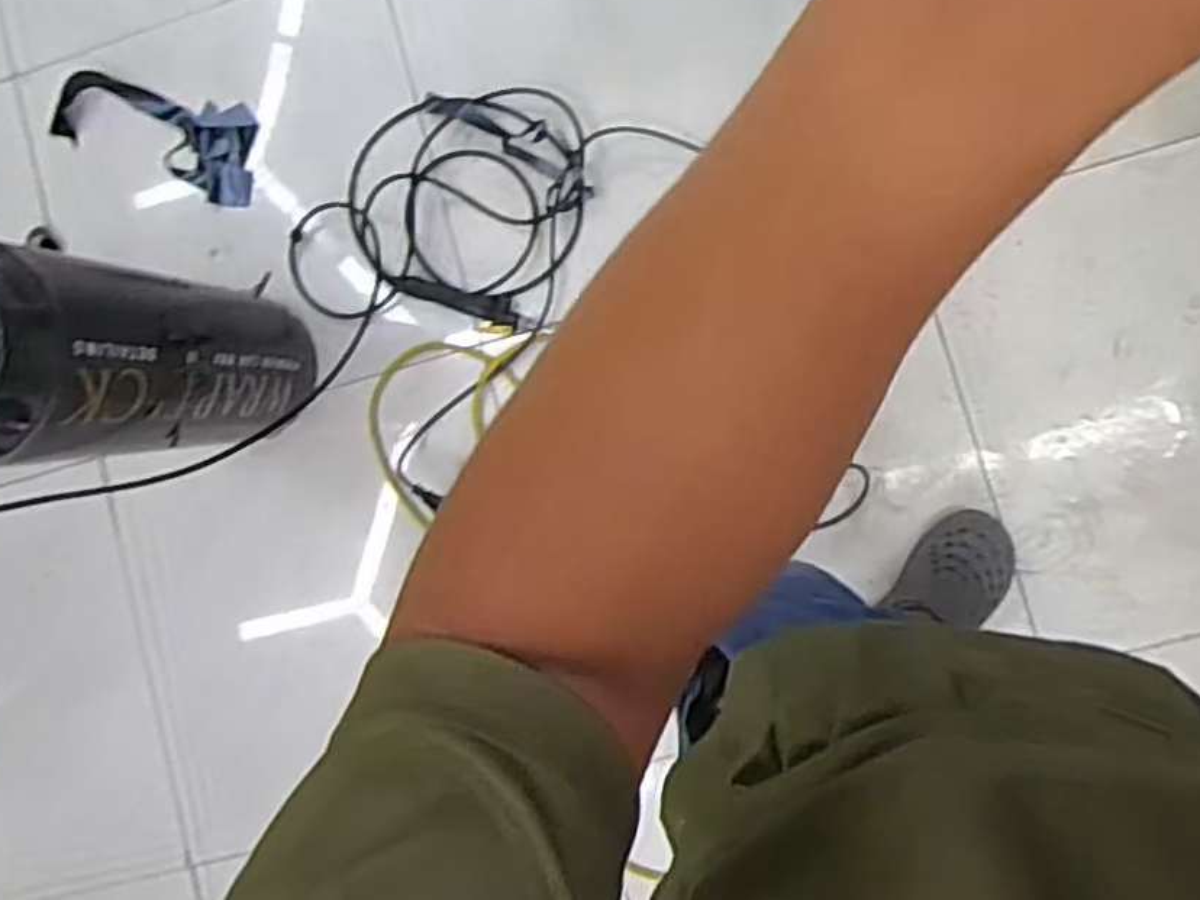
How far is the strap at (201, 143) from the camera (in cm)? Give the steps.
Endpoints: (48, 127), (252, 173)
Actual size: about 31.8 cm
Size in the image = sqrt((252 - 48)^2 + (173 - 127)^2) = 209 px
Focal length: about 970 px
Distance from the camera = focal length * actual size / size in the image = 970 * 31.8 / 209 = 147.6 cm
